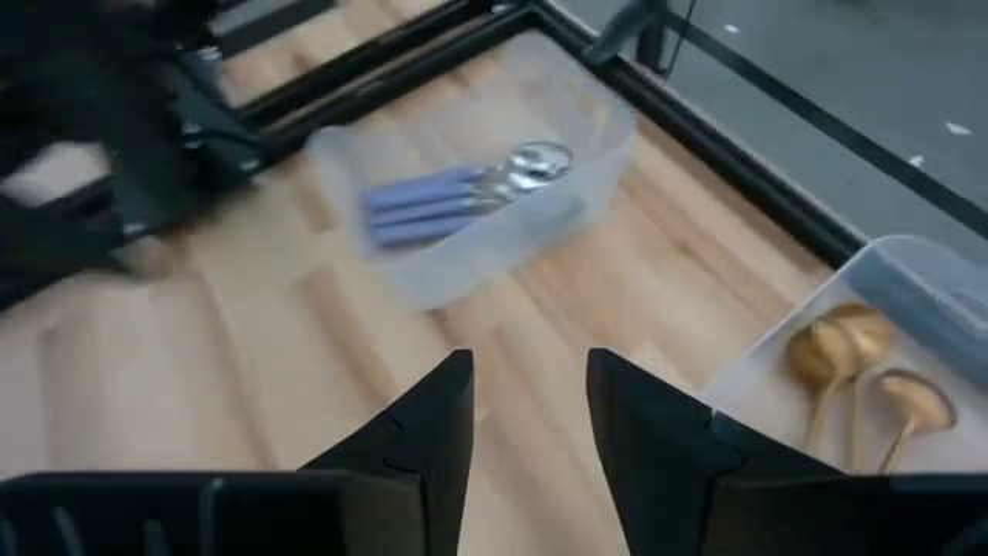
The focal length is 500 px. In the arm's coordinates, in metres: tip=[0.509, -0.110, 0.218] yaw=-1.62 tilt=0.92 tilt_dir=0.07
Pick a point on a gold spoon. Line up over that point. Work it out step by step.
Gold spoon: at (920, 402)
Going straight down, the gripper lands at: (564, 504)
Error right in the picture ≈ 0.207 m
Error up in the picture ≈ 0.049 m
Picture right, in the arm's axes = (cos(yaw), sin(yaw)) = (cos(-1.62), sin(-1.62)) = (-0.049, -0.999)
Picture up, in the arm's axes = (-sin(yaw), cos(yaw)) = (0.999, -0.049)
Move = error right * picture right + error up * picture up = 0.207 * (-0.049, -0.999) + 0.049 * (0.999, -0.049) = (0.039, -0.209) m
Target = tip + move = (0.509, -0.110) + (0.039, -0.209) = (0.548, -0.319) m
Distance to move = sqrt(0.039^2 + (-0.209)^2) = 0.213 m
Lined up before moving (within 0.02 m)? 0.213 >= 0.02, so no
